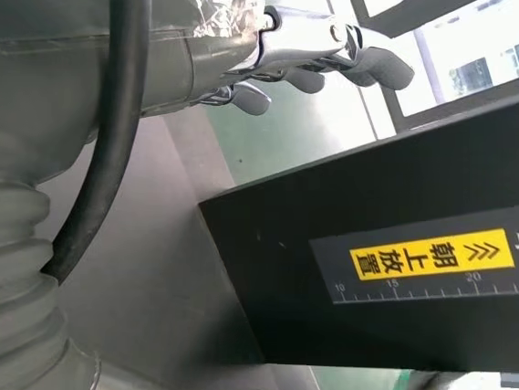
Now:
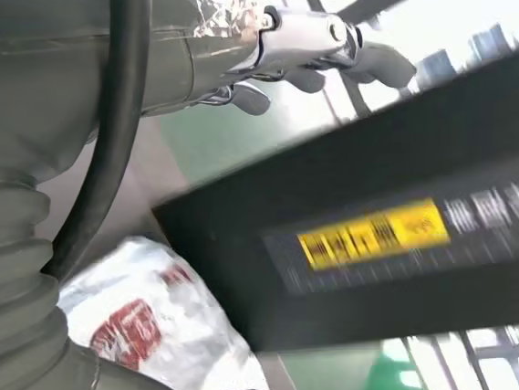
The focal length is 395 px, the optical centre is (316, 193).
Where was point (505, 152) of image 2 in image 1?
out of view
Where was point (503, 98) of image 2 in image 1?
out of view
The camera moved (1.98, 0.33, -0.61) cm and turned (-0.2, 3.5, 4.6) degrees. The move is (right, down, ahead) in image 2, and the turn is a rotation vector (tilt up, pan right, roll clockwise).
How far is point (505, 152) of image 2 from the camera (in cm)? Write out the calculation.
Same point in image 1: out of view, so can't triangulate
Depth by eye ≈ 18.6 cm
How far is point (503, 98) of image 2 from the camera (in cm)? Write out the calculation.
Same point in image 1: out of view, so can't triangulate
Depth by eye ≈ 17.8 cm
